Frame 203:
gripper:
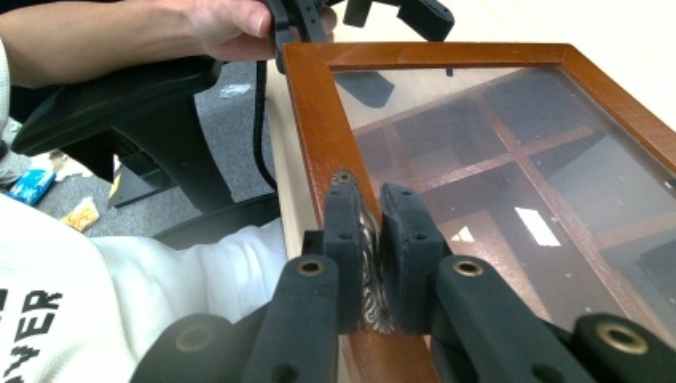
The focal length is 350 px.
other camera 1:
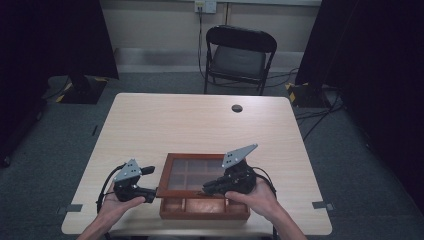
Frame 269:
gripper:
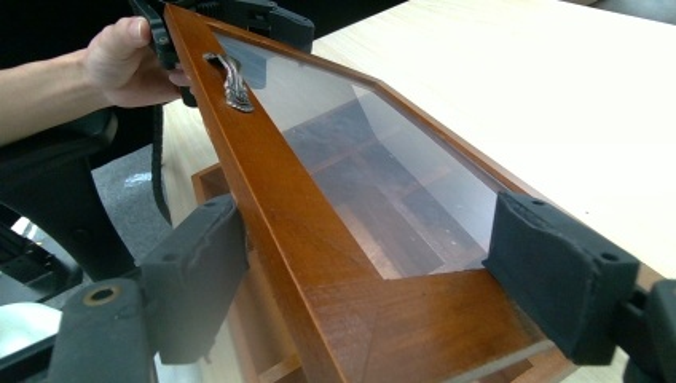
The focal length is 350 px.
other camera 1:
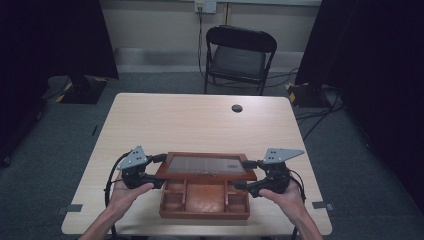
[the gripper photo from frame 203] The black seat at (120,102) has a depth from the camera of 0.352 metres.
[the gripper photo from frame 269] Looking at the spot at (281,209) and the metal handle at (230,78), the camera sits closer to the spot at (281,209).
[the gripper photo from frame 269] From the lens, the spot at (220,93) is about 0.150 metres away.
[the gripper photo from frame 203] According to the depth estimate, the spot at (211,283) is 0.350 metres from the camera.
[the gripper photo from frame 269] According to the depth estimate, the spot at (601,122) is 0.324 metres from the camera.
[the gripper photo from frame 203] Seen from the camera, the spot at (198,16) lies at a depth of 0.290 metres.
